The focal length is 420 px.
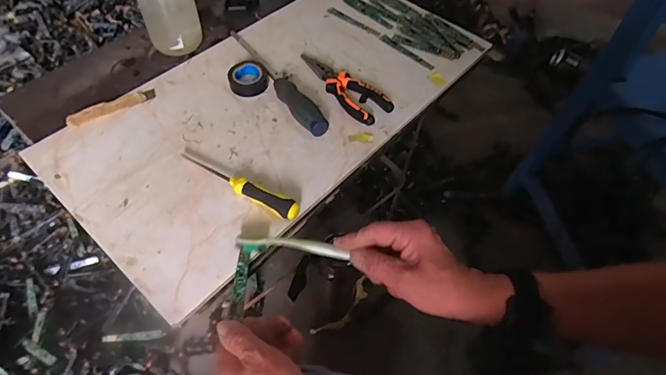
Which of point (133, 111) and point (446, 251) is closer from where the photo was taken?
point (446, 251)

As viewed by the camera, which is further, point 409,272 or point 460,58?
point 460,58

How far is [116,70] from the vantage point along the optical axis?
22.94 inches

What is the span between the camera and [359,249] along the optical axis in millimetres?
397

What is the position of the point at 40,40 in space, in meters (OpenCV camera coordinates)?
(-0.805, -0.405, 1.160)

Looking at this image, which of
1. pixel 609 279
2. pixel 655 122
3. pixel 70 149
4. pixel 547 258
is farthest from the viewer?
pixel 547 258

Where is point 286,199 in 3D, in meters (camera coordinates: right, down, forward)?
(-0.050, 0.013, 0.452)

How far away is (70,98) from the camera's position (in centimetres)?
55.0

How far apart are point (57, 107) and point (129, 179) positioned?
16.9 cm

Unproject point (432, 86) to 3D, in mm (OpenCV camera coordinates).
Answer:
(136, -139, 582)

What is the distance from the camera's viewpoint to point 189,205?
1.515 feet

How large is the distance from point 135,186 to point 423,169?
0.677 metres

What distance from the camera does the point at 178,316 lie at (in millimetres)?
387

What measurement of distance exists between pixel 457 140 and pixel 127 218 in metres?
0.798

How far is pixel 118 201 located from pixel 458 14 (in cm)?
109.8

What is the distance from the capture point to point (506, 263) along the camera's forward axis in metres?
0.912

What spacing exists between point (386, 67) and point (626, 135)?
0.345m

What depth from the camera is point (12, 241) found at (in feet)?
2.790

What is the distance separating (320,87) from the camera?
0.569 m

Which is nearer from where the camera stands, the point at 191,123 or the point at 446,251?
the point at 446,251

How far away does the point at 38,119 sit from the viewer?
52.6 centimetres

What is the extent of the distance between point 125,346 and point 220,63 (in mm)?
524

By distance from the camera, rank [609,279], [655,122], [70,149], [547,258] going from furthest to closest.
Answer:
1. [547,258]
2. [655,122]
3. [70,149]
4. [609,279]
